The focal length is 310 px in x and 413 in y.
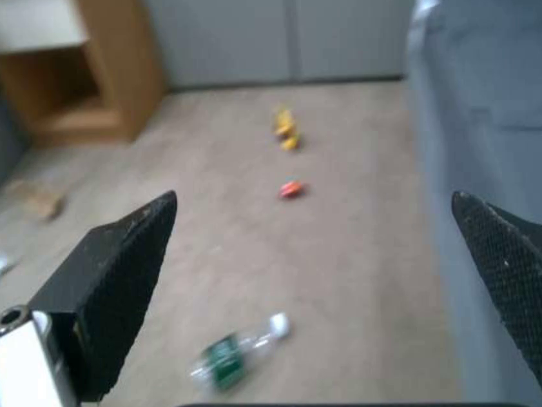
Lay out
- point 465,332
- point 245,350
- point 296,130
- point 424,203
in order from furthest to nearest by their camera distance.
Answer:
point 296,130, point 424,203, point 245,350, point 465,332

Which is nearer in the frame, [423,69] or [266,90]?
[423,69]

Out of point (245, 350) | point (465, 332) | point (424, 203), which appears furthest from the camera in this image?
point (424, 203)

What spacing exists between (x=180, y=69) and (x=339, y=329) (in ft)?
3.628

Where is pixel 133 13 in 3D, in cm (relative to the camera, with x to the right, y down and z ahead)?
(-50.2, -52.0, 115.5)

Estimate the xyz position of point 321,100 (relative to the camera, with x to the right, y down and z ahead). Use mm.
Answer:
(190, -289, 1159)

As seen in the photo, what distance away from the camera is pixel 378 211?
771 mm

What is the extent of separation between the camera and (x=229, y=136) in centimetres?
108.8

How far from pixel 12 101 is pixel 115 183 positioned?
0.490m

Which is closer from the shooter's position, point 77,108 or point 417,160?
point 417,160

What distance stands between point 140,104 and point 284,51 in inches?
22.56

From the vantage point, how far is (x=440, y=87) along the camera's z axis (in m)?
0.508

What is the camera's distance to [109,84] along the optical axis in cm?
105.7

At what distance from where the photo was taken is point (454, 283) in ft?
1.523

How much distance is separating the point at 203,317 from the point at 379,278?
0.369 meters

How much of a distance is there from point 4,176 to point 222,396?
3.483 ft

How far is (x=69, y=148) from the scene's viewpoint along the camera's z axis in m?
1.202

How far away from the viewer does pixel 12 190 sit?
42.43 inches

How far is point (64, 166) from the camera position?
1123 millimetres

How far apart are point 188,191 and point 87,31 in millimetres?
478

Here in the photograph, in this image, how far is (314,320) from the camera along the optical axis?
2.000ft

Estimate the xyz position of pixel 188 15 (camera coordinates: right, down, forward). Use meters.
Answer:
(-0.319, -0.545, 1.220)

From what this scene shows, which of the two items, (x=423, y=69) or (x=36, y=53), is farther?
(x=36, y=53)
